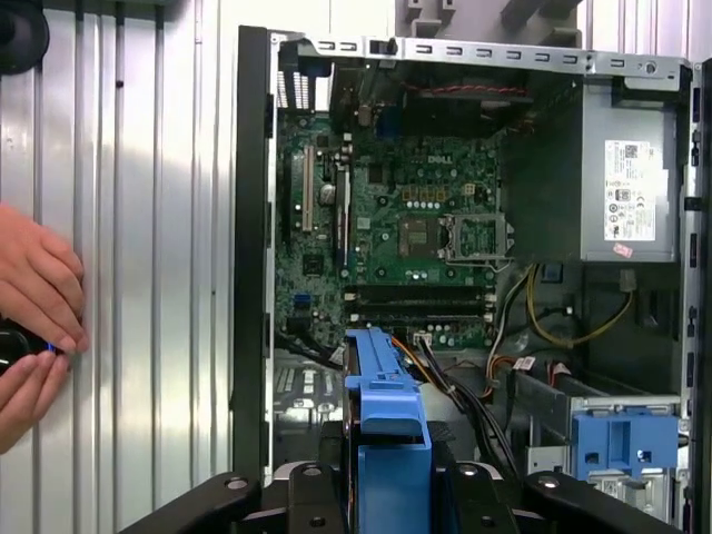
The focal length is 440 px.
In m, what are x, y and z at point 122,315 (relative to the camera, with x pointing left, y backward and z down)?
(0.242, -0.462, 0.046)

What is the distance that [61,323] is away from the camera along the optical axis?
427 millimetres

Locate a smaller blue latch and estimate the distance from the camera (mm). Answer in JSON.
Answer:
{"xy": [623, 439], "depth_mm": 330}

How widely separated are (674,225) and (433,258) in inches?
8.33

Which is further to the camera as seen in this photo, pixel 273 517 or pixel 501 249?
pixel 501 249

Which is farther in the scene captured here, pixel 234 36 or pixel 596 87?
pixel 234 36

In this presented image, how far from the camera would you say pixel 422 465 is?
127 mm

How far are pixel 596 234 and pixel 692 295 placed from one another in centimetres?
8.7

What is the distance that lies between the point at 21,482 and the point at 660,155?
670mm

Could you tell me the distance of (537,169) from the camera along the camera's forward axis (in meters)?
0.405

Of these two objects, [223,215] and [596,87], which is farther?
[223,215]

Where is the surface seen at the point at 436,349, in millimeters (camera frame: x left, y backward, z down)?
(-89, -473, 83)

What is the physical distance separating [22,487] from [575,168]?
61.1 centimetres

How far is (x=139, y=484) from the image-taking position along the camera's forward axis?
46.3 centimetres

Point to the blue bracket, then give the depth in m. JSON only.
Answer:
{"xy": [386, 417], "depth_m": 0.129}

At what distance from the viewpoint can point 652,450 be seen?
0.331 m

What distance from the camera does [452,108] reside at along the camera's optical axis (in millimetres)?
355

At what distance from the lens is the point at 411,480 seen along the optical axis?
126 mm

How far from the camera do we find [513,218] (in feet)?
1.490
